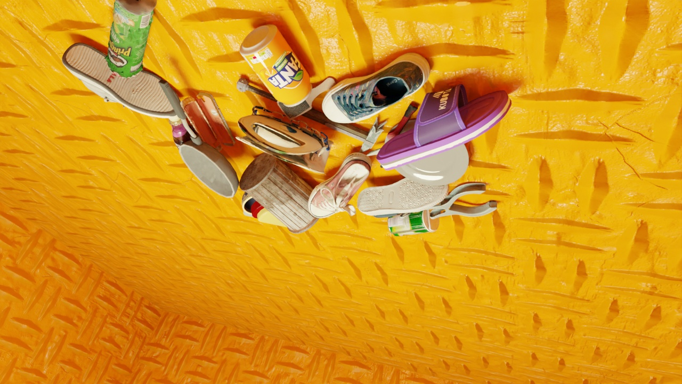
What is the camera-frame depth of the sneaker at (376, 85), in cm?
88.5
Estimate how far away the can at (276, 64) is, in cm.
90.3
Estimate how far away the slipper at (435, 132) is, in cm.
87.4
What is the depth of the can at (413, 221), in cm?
124.4
